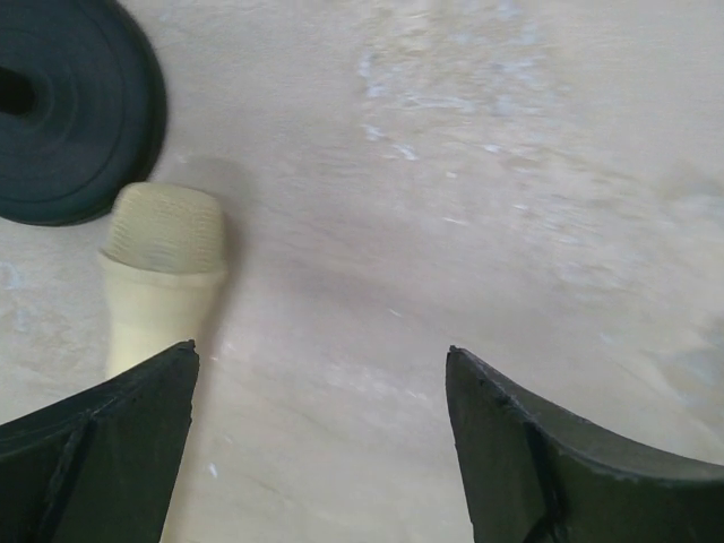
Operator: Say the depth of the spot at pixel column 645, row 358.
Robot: 241 mm
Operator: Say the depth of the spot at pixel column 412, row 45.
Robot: 215 mm
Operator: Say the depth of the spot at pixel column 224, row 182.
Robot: 222 mm
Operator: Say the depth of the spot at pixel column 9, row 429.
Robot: 80 mm
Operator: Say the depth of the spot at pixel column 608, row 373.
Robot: 242 mm
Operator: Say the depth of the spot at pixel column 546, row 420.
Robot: 91 mm
